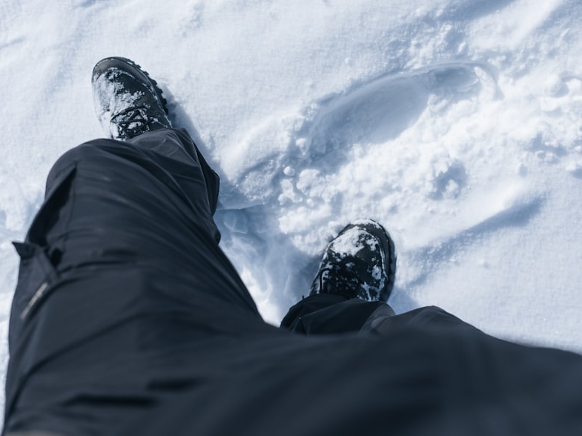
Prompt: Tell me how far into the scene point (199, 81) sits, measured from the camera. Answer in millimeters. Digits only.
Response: 893

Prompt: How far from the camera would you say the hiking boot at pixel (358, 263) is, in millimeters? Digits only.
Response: 886

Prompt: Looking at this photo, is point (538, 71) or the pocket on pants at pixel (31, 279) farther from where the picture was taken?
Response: point (538, 71)

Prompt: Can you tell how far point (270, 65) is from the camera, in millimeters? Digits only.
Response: 876

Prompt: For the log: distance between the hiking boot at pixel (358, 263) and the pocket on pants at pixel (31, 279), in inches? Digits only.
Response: 20.0

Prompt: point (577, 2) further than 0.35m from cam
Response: Yep.

